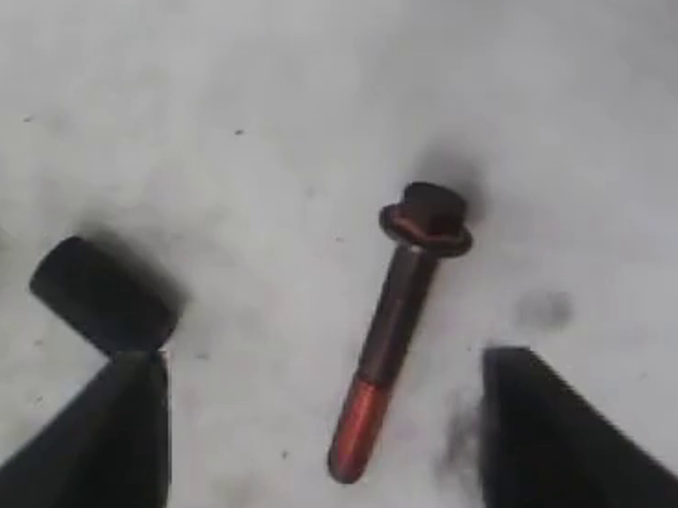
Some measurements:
Query: How far away from the viewer does the lone bolt near (403, 324) sit? In m, please. Use a full sentence.
Result: The lone bolt near (403, 324) appears at a camera distance of 0.193 m.
Query: Compared with the surface at (667, 100), is the surface at (137, 241) farther from the camera?
Result: yep
Query: Can you tell if the surface at (462, 117) is closer to the camera than the surface at (80, 346)?
Result: yep
Query: Depth of the surface at (298, 217) from the viewer? In m, please. Use a full sentence.
Result: The distance between the lens and the surface at (298, 217) is 0.210 m.
Query: Camera-to-surface at (274, 254) range? In m, please. Use a full sentence.
Result: The surface at (274, 254) sits 0.214 m from the camera.
Query: From where this photo was taken, how far away is the surface at (283, 252)? In m, please. Use a full sentence.
Result: The range from the camera to the surface at (283, 252) is 0.213 m.
